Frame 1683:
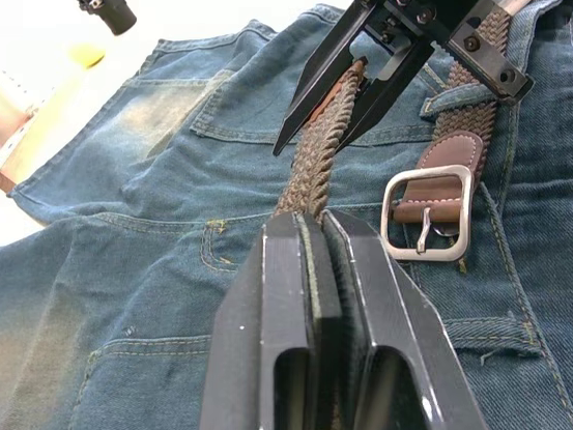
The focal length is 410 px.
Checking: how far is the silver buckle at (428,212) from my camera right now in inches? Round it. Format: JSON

{"result_in": 7}

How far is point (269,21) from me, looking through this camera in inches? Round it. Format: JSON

{"result_in": 18}

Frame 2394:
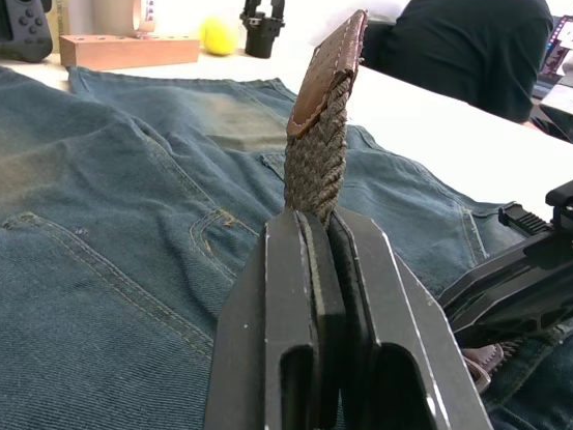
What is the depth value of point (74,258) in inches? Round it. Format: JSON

{"result_in": 8}

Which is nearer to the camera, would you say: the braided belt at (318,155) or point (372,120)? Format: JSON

{"result": "braided belt at (318,155)"}

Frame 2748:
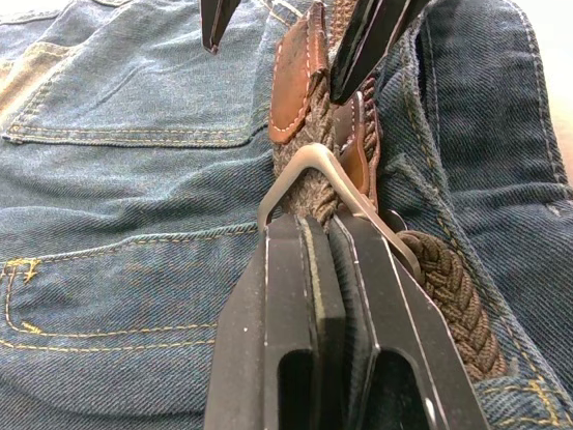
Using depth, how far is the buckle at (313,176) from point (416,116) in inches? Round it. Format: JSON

{"result_in": 2}

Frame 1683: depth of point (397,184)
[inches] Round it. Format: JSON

{"result_in": 8}

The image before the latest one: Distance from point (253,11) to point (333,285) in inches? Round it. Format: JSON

{"result_in": 30}

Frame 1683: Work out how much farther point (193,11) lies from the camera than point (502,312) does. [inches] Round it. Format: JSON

{"result_in": 18}

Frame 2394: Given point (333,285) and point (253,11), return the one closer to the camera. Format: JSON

{"result": "point (333,285)"}

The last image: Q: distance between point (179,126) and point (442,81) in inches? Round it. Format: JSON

{"result_in": 5}

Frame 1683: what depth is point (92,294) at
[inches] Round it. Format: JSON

{"result_in": 11}

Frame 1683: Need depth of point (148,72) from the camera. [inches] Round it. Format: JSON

{"result_in": 21}

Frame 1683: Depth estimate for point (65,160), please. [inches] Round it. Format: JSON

{"result_in": 18}

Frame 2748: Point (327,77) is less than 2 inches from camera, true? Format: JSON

{"result": false}

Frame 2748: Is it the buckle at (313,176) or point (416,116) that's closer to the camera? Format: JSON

{"result": "buckle at (313,176)"}

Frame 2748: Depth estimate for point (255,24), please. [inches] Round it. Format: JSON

{"result_in": 10}

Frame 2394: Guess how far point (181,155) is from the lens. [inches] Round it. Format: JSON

{"result_in": 12}

